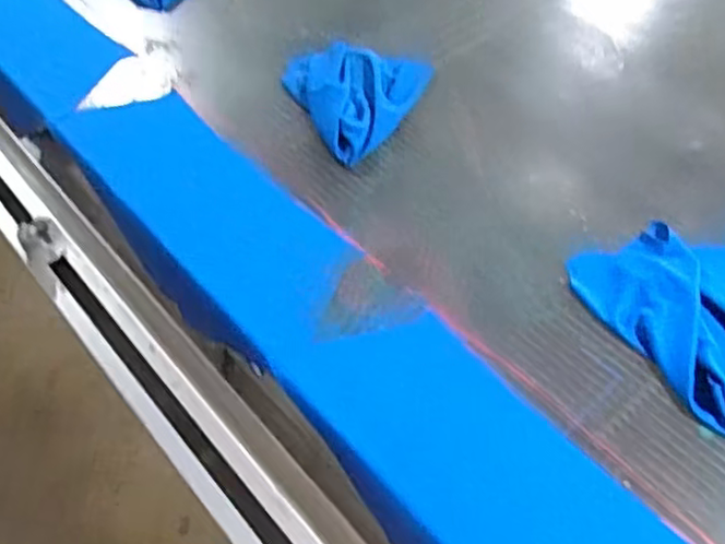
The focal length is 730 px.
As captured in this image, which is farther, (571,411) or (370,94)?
(370,94)

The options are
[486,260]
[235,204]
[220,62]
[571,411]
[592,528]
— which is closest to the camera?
[592,528]

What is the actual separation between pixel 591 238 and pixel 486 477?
29.2 centimetres

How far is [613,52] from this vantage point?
99.5 cm

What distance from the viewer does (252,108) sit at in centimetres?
90.2

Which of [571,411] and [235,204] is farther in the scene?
[235,204]

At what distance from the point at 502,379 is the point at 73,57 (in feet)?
2.343

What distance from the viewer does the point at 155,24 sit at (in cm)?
101.5

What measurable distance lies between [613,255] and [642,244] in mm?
34

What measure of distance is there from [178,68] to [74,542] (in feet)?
2.906

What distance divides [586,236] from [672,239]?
8.3cm

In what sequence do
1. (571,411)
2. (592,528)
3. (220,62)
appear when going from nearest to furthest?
(592,528)
(571,411)
(220,62)

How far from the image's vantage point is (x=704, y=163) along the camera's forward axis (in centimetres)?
82.3

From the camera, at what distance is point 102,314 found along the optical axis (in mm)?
676

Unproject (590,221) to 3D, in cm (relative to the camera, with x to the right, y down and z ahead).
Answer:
(24.9, -5.6, 79.2)

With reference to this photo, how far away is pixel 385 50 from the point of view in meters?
0.958

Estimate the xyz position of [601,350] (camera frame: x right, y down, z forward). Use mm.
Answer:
(218, 71, 661)

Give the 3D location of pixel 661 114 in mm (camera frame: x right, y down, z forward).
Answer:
(369, -195, 893)

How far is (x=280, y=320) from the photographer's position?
0.700 m

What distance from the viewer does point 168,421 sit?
2.001 feet

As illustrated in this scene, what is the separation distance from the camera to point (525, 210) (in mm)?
775

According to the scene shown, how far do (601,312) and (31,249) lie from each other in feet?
1.799

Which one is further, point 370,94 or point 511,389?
point 370,94
